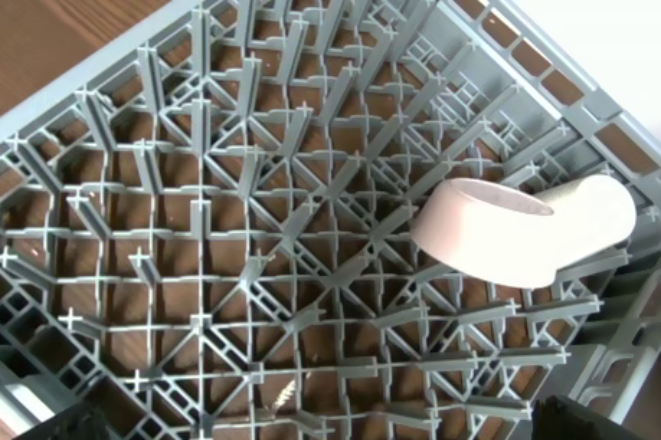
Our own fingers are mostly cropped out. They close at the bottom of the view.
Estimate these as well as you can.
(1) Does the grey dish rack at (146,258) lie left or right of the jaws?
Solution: Left
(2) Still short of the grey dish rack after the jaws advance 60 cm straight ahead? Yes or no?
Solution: No
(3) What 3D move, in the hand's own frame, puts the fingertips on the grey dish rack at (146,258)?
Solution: 12.8 cm left; 8.3 cm down; 24.8 cm forward
